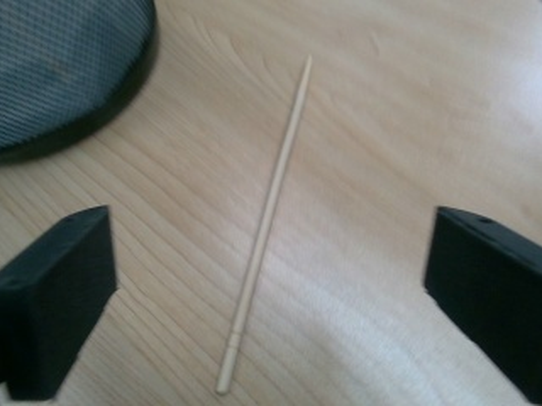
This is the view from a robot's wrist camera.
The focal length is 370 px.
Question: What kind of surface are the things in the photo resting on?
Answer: A light wood-grain surface

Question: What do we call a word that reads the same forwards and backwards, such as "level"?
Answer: A word that reads the same in both directions is called a palindrome.

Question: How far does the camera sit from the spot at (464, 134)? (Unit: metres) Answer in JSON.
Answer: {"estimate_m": 0.216}

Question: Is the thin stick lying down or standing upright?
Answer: Lying down

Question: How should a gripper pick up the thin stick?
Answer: Grip it gently near the middle, closing across its narrow side so it does not snap or roll away.

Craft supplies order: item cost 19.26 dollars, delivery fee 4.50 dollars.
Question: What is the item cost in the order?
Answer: The item cost is 19.26 dollars.

